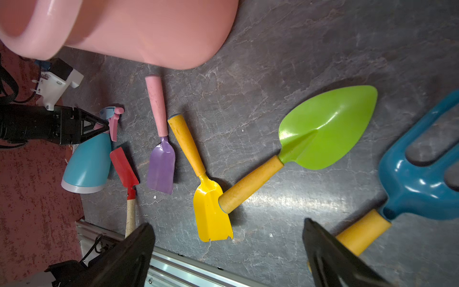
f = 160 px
<question>how far in front of the tool tip is the purple blade at 160,178, along the approach
1: 4.2 cm
2: 8.9 cm
3: 2.0 cm
4: 19.1 cm</question>
<answer>4</answer>
<question>On which side, left or right, of the fingers is the purple blade at 160,178?
1: right
2: left</question>
<answer>2</answer>
